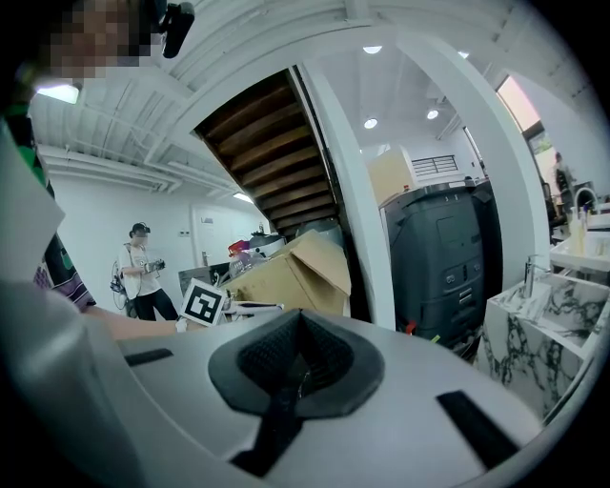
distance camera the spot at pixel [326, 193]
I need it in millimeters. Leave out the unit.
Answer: 2246
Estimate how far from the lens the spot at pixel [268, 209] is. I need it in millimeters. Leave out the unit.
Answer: 2477
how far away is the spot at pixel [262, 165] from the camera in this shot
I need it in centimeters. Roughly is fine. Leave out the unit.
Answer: 187
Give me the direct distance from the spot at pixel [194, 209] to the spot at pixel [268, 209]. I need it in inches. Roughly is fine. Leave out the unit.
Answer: 64
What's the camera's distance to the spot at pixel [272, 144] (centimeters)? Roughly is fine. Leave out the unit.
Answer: 157
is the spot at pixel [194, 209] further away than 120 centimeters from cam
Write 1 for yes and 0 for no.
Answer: 1
